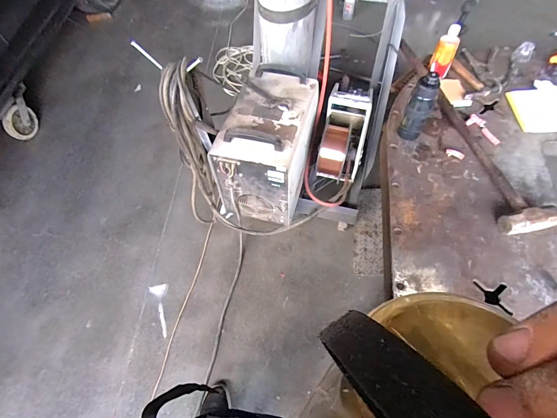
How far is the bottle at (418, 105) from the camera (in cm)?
107.1
